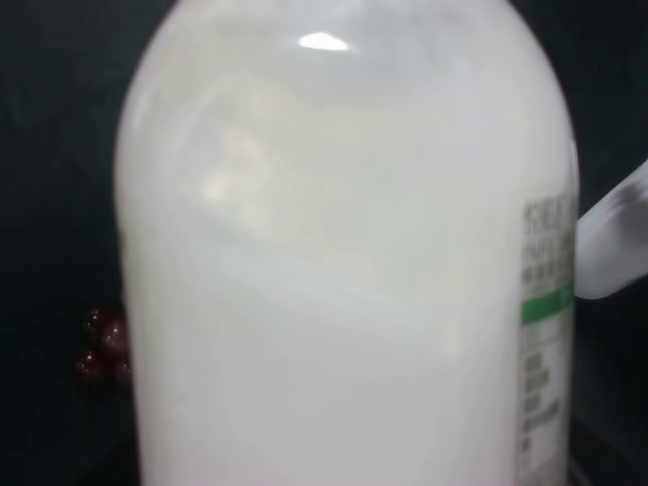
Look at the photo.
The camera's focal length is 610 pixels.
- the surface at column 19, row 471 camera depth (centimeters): 28
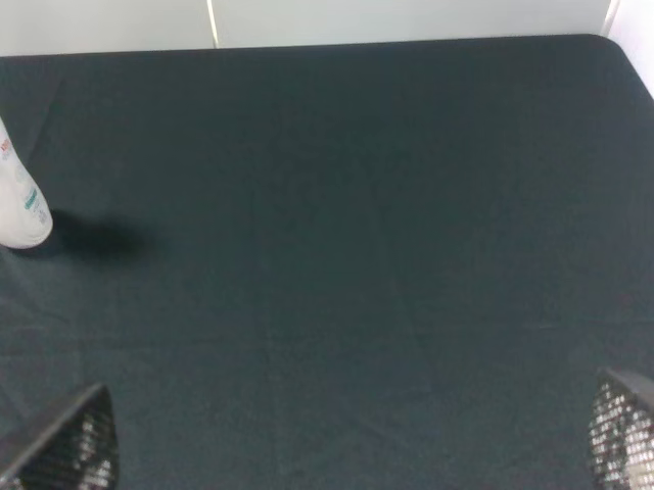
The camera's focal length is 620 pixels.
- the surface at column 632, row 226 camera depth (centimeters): 49
